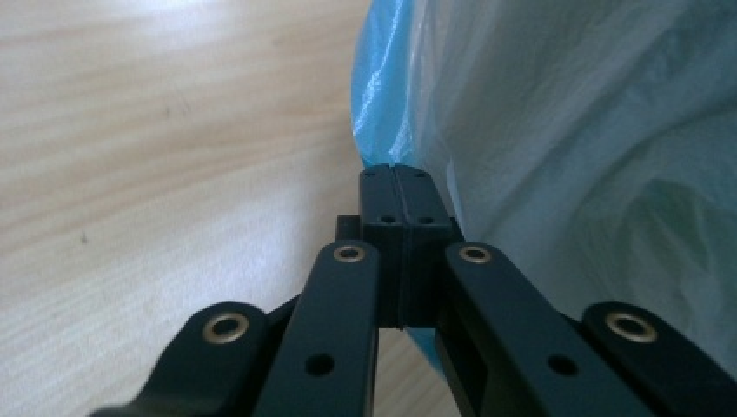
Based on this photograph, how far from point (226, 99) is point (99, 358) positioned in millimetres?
145

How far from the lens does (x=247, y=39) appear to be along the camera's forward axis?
24.6 cm

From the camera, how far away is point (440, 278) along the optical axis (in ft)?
0.28

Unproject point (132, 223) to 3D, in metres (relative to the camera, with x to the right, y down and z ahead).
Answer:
(-0.112, 0.007, 0.178)

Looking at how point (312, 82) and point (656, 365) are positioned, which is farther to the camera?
point (312, 82)

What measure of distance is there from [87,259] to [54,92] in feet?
0.32

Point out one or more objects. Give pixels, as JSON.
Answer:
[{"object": "bag", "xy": [564, 131]}]

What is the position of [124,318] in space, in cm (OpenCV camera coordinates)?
(-10.5, 4.7, 16.1)

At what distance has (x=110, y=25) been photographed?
223 mm

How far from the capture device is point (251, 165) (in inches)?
8.16

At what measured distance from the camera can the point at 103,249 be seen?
17.0 cm

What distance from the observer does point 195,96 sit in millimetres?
217

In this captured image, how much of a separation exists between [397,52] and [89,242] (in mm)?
160

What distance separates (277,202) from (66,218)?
95 mm

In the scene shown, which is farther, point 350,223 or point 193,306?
point 193,306

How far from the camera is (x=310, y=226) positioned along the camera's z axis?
0.20 meters

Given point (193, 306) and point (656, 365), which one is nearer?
point (656, 365)

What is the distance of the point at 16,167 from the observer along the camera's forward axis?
0.18 meters
